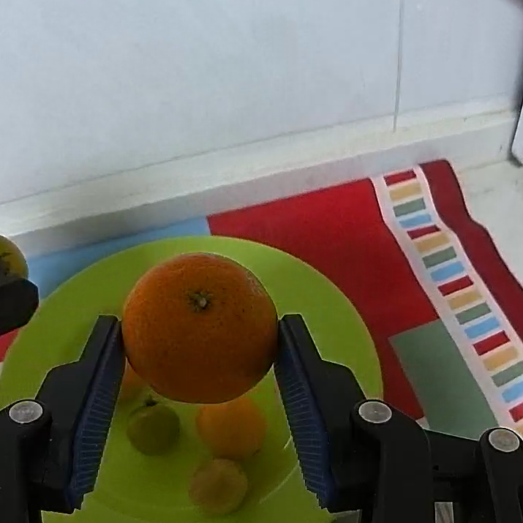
If your eyes travel up the frame, which of the yellow fruit at pixel (230,426) or the large orange at pixel (198,317) is the final one they meet? -> the large orange
If a sonar at the camera pinged, whose echo would come back first, the yellow fruit at pixel (230,426) or the large orange at pixel (198,317)? -> the large orange
If a grayscale depth render shows close things white and distant things black, which would be whiter, the yellow fruit at pixel (230,426) or the large orange at pixel (198,317)? -> the large orange
